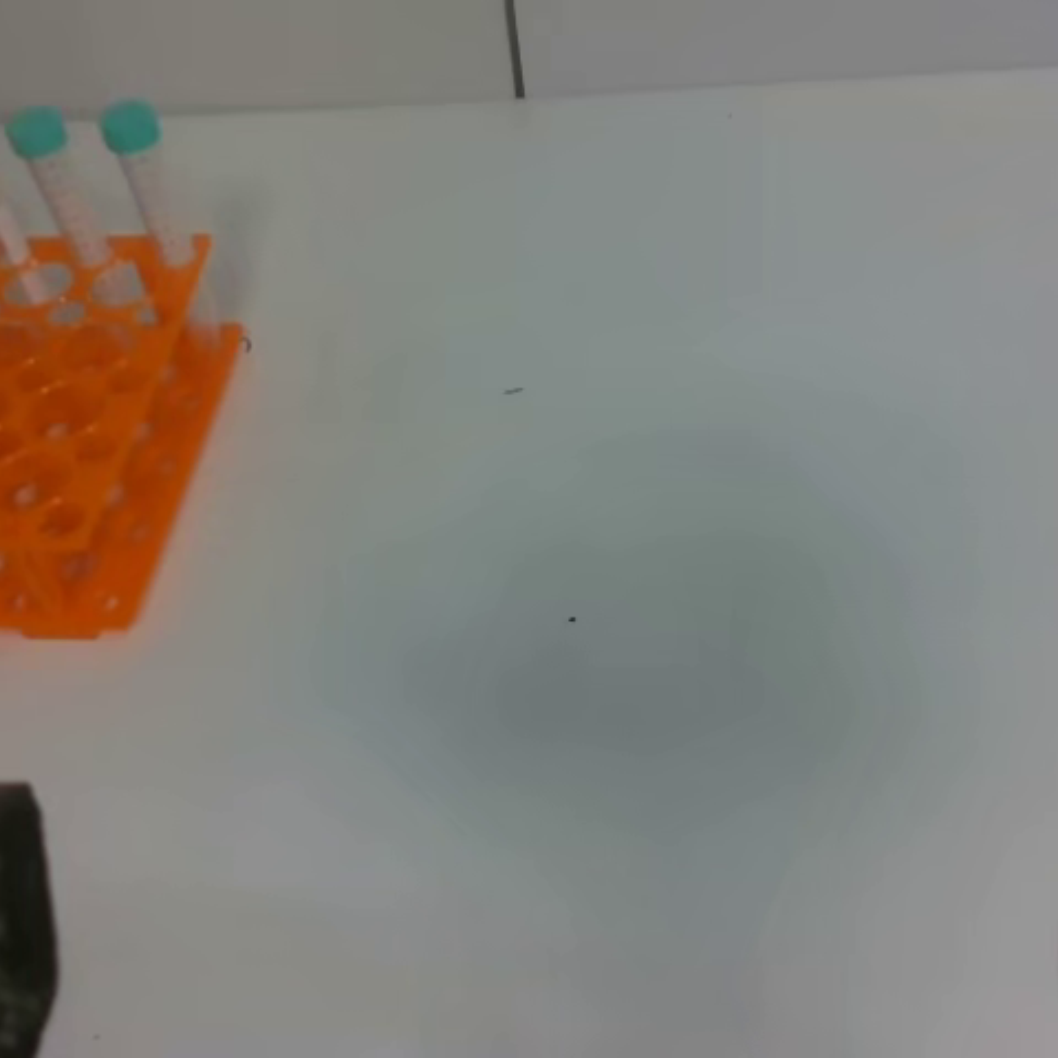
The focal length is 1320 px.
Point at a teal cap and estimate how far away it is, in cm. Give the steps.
Pixel: (131, 122)
Edges: (105, 134), (157, 117)
Span in the image = √((157 − 105)² + (134 − 117)²) = 55 px
True span ≈ 2.0 cm
Distance from the camera = focal length × true span / span in the image = 1320 × 2.0 / 55 = 48.0 cm
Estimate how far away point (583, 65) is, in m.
0.687
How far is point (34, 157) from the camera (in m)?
0.492
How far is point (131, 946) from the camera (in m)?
0.404
